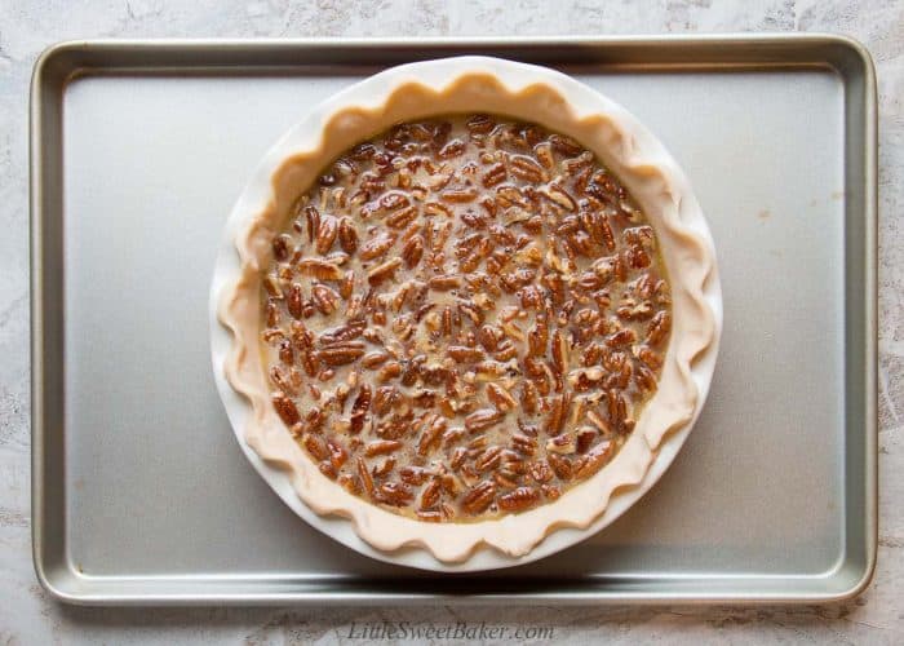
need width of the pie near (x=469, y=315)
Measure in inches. 9.8 inches
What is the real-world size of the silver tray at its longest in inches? 17.6 inches
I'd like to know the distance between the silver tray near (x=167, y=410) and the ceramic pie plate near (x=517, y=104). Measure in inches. 9.7 inches
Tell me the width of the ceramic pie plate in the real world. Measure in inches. 10.0 inches
